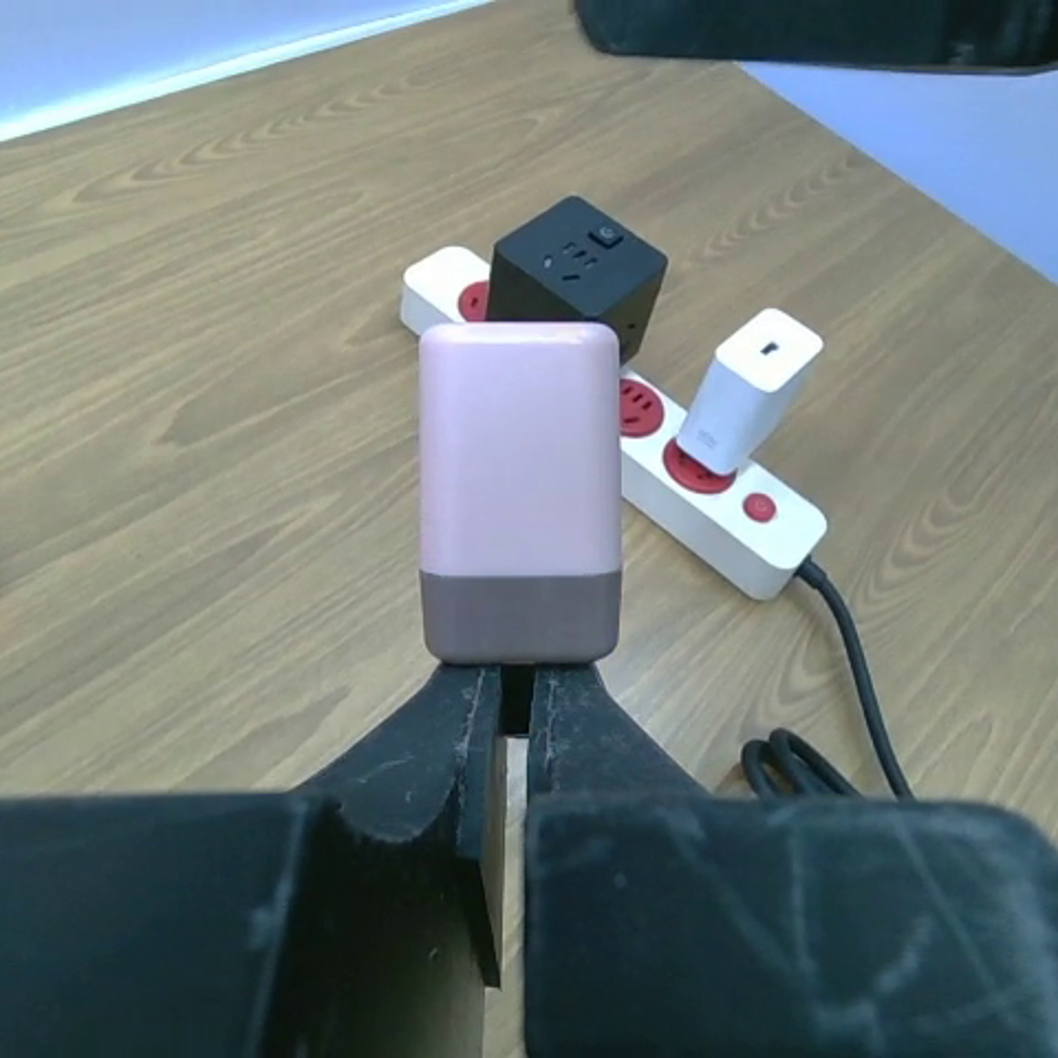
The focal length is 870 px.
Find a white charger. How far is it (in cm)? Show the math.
Position in the image: (750, 386)
Opposite edges: (704, 463), (788, 316)
Size in the image = sqrt((788 - 704)**2 + (463 - 316)**2) = 169 px
Real size ~ 7.5 cm
Depth = focal length * real size / size in the image = 870 * 7.5 / 169 = 38.6 cm
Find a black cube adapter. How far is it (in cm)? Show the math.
Position in the image: (576, 274)
Opposite edges: (494, 246), (656, 298)
Size in the image = sqrt((656 - 494)**2 + (298 - 246)**2) = 170 px
Real size ~ 7.6 cm
Depth = focal length * real size / size in the image = 870 * 7.6 / 170 = 38.9 cm
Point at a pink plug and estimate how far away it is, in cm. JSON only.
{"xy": [519, 483], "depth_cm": 10.9}
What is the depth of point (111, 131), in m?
0.504
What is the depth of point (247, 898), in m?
0.036
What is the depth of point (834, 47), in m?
0.143
